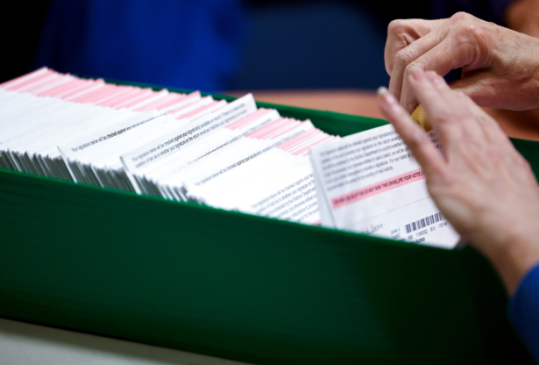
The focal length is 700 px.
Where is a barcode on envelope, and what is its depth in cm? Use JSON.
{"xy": [423, 222], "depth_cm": 55.8}
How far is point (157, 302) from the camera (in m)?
0.547
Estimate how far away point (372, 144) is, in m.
0.548
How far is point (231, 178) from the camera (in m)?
0.571
